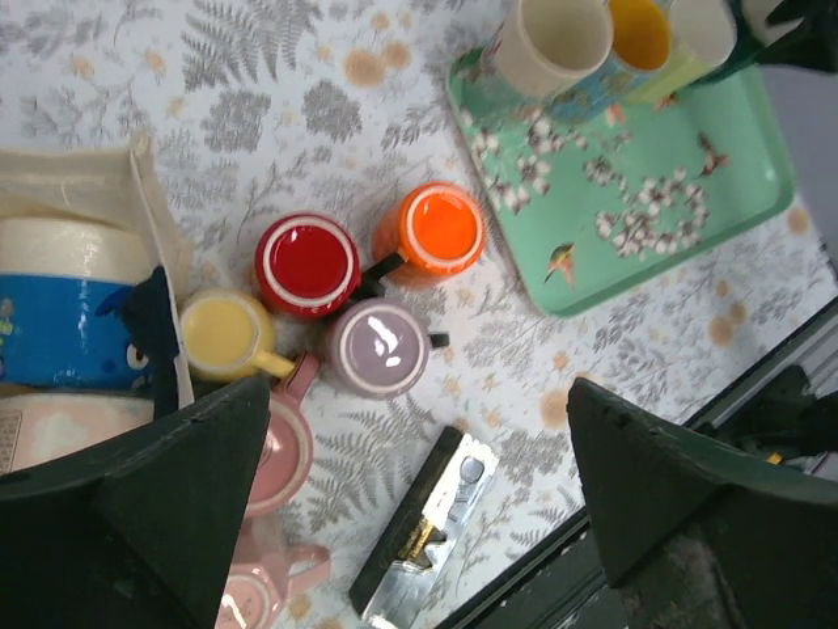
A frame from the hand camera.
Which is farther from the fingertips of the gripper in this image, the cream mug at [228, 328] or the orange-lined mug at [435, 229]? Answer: orange-lined mug
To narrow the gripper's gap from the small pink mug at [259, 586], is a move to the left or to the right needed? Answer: left
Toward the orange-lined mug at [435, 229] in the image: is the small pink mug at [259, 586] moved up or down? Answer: up
